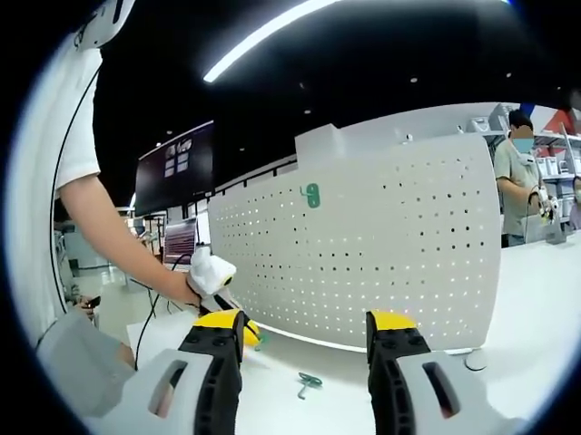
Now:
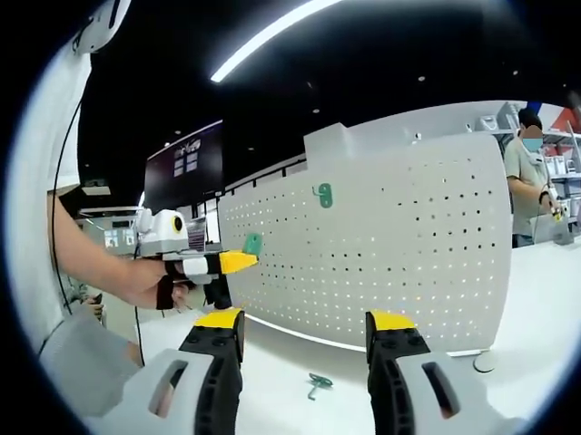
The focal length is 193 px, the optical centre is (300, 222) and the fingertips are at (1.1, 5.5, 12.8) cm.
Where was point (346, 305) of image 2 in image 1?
[334, 305]
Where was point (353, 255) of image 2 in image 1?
[341, 254]
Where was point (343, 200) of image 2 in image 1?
[332, 200]
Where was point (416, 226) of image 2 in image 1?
[404, 225]
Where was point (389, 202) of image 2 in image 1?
[378, 202]
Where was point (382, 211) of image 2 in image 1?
[370, 211]
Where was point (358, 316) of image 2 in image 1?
[346, 316]
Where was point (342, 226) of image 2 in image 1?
[331, 226]
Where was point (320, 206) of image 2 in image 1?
[307, 206]
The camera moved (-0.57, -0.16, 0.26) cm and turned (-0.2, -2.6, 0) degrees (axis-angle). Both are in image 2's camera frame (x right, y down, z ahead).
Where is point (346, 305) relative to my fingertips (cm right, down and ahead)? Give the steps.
Same point in image 1: (334, 305)
Lens distortion: small
Corrected for the turn = (334, 305) rotated by (0.2, 2.6, 0) degrees = (343, 305)
Shift in x = 343 - 346 = -3 px, too small to triangulate
Estimated depth ≈ 33.3 cm
Right of the camera ≈ 8.6 cm
Down from the camera ≈ 15.8 cm
From the fingertips = (right, down, depth) - fingertips = (8.6, 15.8, 33.3) - (1.1, 5.5, 12.8) = (7.5, 10.3, 20.5) cm
Would closing now pinch that exact spot? no
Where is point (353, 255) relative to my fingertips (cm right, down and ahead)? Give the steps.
Same point in image 1: (341, 254)
Lens distortion: small
Corrected for the turn = (341, 254) rotated by (0.2, 2.6, 0) degrees = (350, 254)
Shift in x = 350 - 353 = -3 px, too small to triangulate
Estimated depth ≈ 32.2 cm
Right of the camera ≈ 9.1 cm
Down from the camera ≈ 5.6 cm
From the fingertips = (right, down, depth) - fingertips = (9.1, 5.6, 32.2) - (1.1, 5.5, 12.8) = (8.0, 0.1, 19.4) cm
Would closing now pinch that exact spot? no
